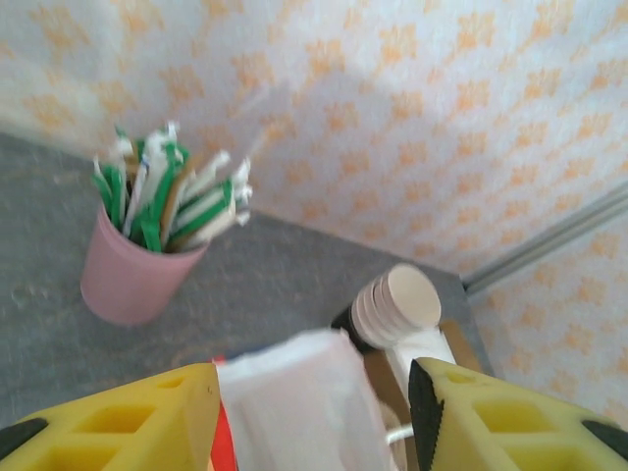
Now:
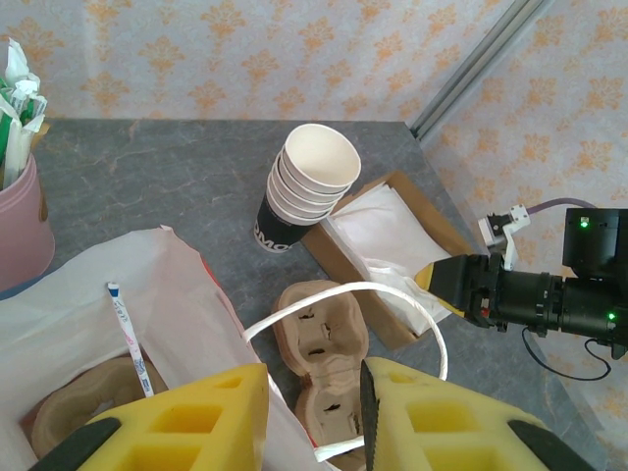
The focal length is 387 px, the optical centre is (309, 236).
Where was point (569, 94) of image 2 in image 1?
[617, 302]
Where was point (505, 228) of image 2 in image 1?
hidden
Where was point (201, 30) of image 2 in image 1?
[334, 165]
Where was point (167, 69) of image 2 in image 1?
[295, 182]
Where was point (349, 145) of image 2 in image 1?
[435, 293]
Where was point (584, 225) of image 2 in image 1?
moved
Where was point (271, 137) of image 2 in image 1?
[351, 257]
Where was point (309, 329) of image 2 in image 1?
hidden
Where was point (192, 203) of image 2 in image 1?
[279, 294]
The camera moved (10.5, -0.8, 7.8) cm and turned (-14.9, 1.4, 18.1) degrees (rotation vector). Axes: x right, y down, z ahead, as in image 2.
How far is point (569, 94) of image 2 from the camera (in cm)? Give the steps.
Same point in image 1: (617, 302)
Lens distortion: small
Corrected for the turn = (617, 302) rotated by (14.9, -1.4, -18.1) degrees = (598, 104)
Disparity in x = 598 - 569 = 29 px
Pixels from centre = 598 - 309 = 289 px
Depth = (focal length * move right - pixels from centre * move ahead) / disparity = (387 * 10.5 - 289 * 7.8) / 29 = (4063.5 - 2254.2) / 29 = 1809.3 / 29 = 62.4 cm
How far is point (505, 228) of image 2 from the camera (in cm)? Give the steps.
Same point in image 1: hidden, so can't triangulate
Depth by eye ~ 43.4 cm
